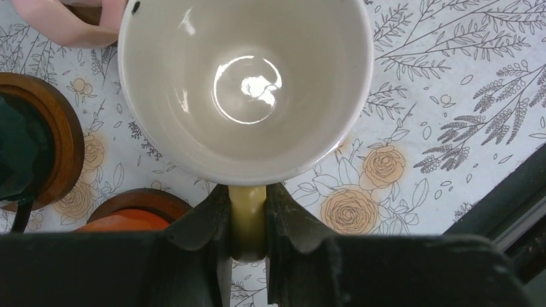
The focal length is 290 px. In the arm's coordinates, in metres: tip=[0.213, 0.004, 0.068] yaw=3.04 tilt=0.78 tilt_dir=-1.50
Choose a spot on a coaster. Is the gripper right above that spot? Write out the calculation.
Coaster: pixel (24, 86)
Spot straight below the gripper: (269, 163)
Offset right in the image: about -0.183 m
Offset up in the image: about 0.055 m
Image right, in the arm's axes = (cos(yaw), sin(yaw)) = (cos(3.04), sin(3.04)) = (-0.995, 0.101)
Image up, in the arm's axes = (-sin(yaw), cos(yaw)) = (-0.101, -0.995)
Move = offset right * image right + offset up * image up = -0.183 * (-0.995, 0.101) + 0.055 * (-0.101, -0.995) = (0.177, -0.073) m
New position = tip + move = (0.213, 0.004) + (0.177, -0.073) = (0.390, -0.069) m
Distance to move = sqrt(0.177^2 + (-0.073)^2) = 0.191 m
Lined up (within 0.02 m)? 0.191 >= 0.02, so no
